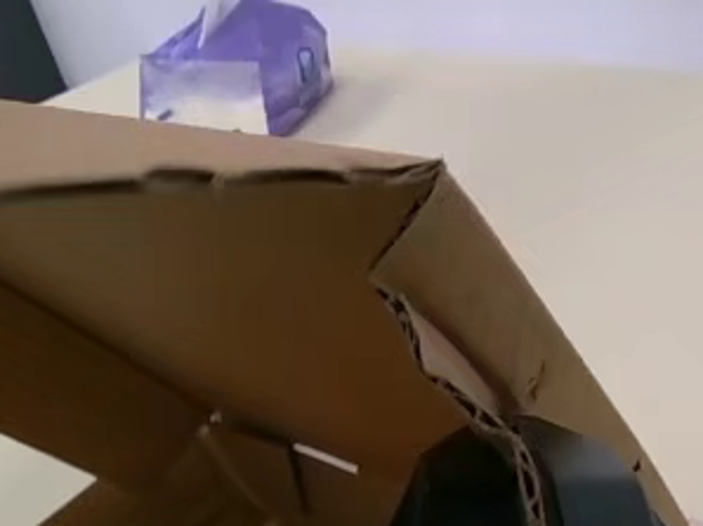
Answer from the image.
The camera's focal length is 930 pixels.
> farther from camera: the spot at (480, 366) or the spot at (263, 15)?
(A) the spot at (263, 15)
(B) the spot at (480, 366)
(A)
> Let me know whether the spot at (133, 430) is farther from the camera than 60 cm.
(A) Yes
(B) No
(B)
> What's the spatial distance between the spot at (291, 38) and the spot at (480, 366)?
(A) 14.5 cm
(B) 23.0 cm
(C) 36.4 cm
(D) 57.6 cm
(D)
